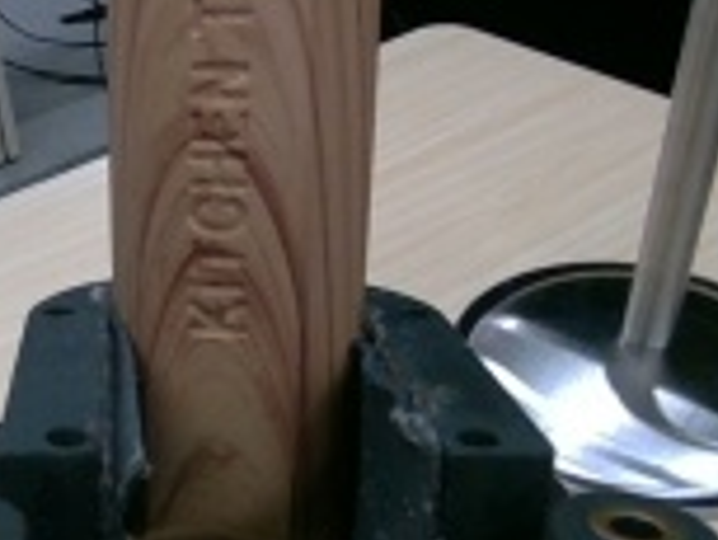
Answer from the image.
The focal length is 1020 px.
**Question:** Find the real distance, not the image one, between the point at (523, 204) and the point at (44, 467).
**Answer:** 483 millimeters

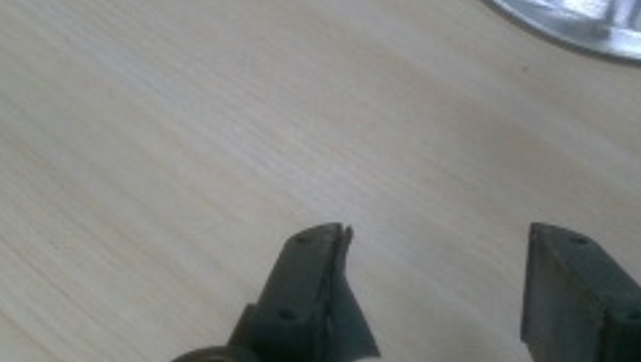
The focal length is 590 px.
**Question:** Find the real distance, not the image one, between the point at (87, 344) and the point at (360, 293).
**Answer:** 71 millimeters

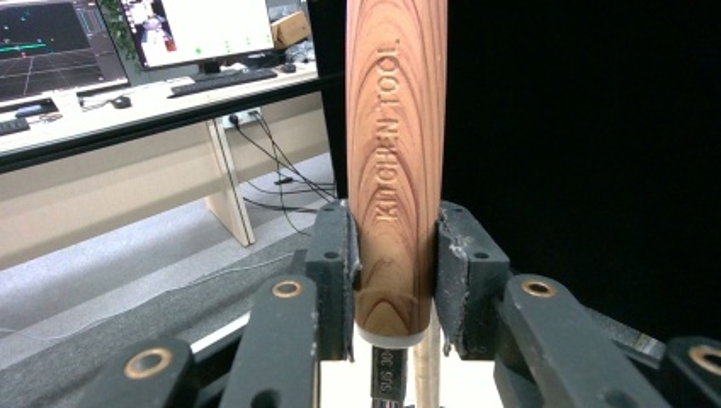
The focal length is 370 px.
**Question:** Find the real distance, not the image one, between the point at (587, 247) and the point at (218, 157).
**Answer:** 1363 millimeters

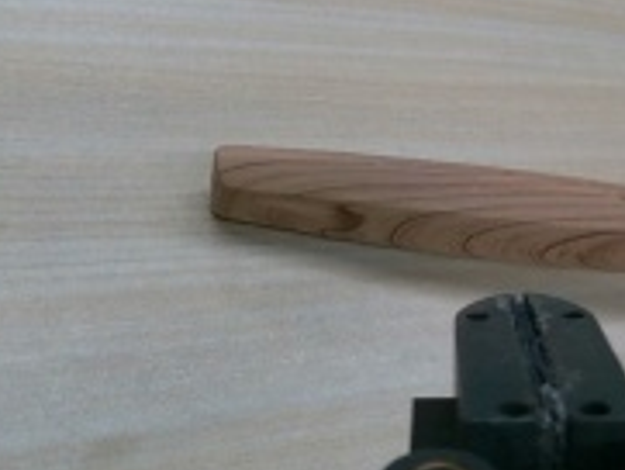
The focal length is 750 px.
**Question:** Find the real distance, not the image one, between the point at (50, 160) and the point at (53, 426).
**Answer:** 54 millimeters

